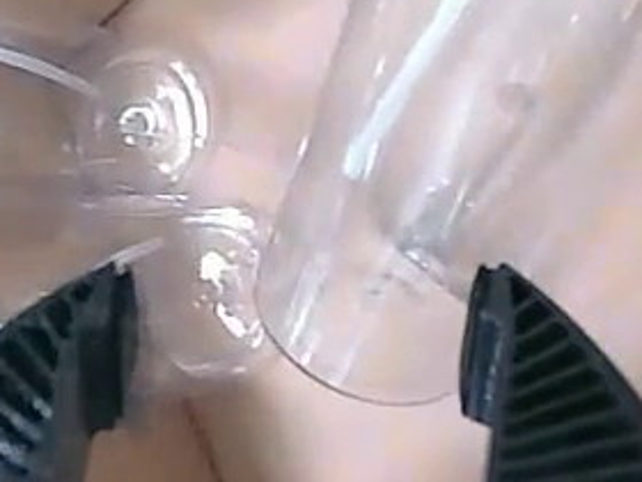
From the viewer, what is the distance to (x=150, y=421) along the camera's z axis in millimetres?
223

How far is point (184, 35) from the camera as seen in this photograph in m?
0.24

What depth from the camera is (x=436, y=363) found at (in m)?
0.20

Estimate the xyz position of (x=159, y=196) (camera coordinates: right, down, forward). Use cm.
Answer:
(-3.7, -1.0, 23.5)

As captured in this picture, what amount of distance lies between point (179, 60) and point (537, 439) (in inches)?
6.05

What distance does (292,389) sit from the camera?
22.6 cm

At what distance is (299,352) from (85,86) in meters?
0.08

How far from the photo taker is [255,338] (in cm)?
22.8

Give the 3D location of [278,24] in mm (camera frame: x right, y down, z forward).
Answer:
(-9, -47, 222)

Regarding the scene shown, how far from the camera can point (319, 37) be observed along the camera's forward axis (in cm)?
21.6

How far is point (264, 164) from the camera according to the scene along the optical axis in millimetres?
227

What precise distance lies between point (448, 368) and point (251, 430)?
0.05m

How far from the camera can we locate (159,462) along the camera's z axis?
0.22 metres

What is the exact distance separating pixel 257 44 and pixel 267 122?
0.02m
